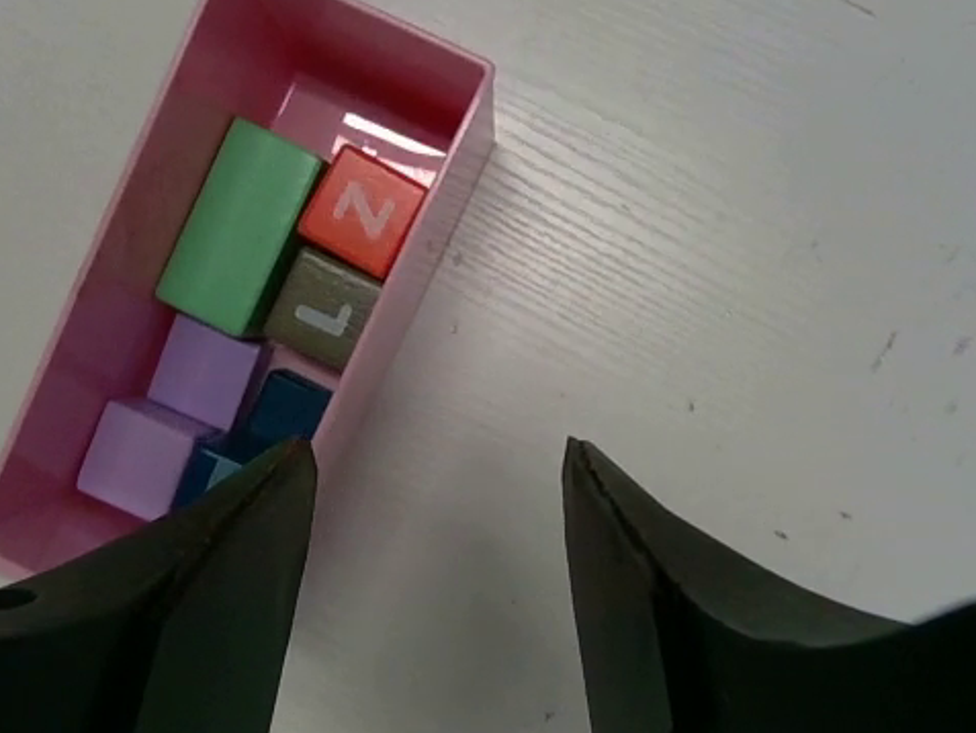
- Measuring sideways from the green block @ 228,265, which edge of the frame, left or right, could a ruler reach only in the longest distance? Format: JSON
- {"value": "right"}
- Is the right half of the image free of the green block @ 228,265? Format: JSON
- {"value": "yes"}
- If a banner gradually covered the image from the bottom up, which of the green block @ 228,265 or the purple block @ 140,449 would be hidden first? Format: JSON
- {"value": "the purple block"}
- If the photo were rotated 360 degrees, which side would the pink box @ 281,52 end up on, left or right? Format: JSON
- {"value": "left"}
